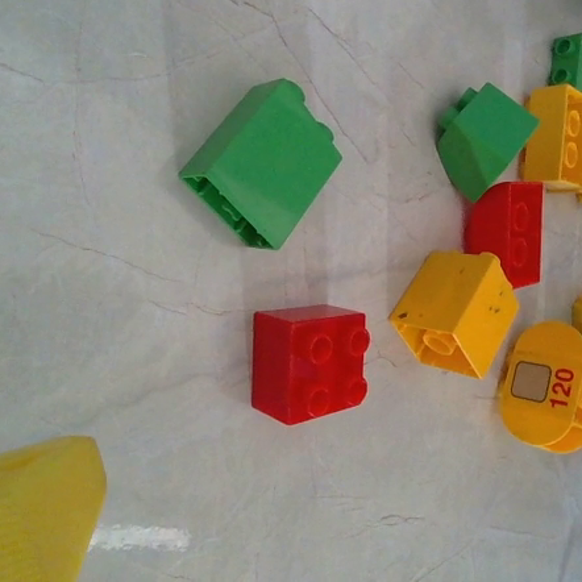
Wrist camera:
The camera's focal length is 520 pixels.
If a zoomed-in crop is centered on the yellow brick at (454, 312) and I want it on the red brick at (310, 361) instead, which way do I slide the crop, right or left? left
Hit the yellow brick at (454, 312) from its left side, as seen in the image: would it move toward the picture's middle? no
